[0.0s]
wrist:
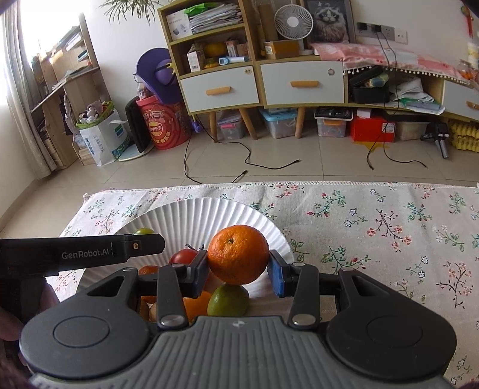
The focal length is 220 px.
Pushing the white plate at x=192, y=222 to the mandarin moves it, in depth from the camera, closer
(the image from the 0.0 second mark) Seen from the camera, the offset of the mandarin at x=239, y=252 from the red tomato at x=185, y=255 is 1.7 inches right, 0.6 inches up and 2.1 inches back.
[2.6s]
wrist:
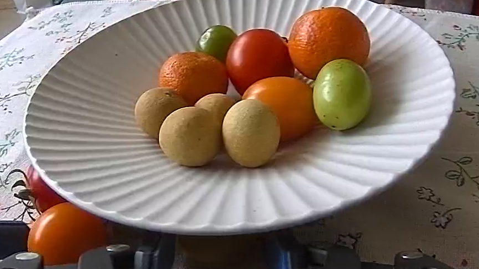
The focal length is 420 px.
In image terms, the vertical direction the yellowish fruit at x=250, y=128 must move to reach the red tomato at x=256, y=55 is up.
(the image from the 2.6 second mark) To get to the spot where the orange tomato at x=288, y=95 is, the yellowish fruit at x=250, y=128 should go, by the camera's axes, 0.7 inches right, 0.6 inches up and 0.8 inches forward.
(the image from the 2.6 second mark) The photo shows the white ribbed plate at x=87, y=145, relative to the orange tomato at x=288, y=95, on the left.
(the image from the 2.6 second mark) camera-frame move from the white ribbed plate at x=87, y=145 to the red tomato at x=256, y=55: 3.1 inches right, 1.8 inches up and 1.1 inches forward
